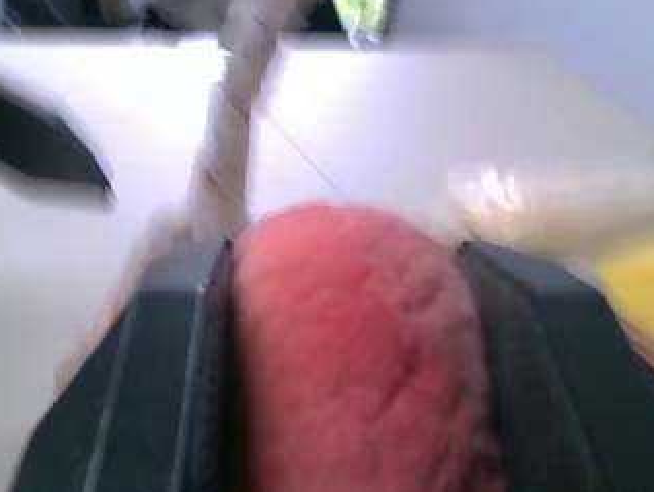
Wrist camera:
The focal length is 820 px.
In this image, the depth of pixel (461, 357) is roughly 7.9 centimeters.
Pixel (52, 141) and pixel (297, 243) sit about 16.2 centimeters from each other.
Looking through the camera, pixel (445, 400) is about 7.5 centimeters away.
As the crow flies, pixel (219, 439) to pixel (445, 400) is 2.1 centimeters.
